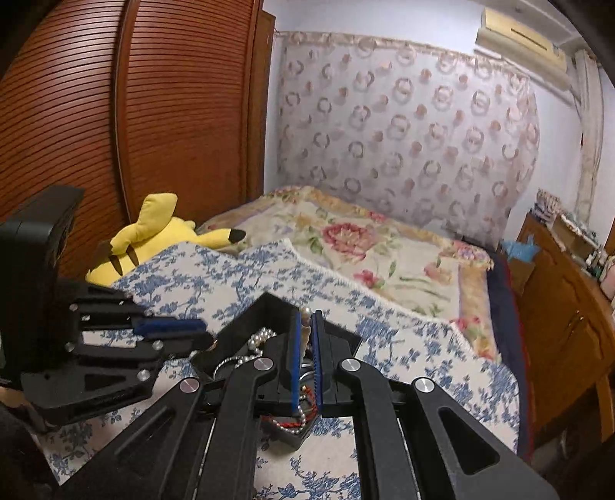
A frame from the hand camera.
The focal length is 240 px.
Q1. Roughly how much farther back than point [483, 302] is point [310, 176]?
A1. About 1357 millimetres.

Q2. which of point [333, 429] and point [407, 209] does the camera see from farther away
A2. Point [407, 209].

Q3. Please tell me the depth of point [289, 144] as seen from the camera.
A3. About 2045 millimetres.

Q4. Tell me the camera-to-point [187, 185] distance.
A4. About 930 millimetres.

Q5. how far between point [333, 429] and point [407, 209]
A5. About 1970 millimetres.

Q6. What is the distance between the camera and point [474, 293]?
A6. About 810 millimetres.

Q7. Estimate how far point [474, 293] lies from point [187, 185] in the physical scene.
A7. About 1336 millimetres.

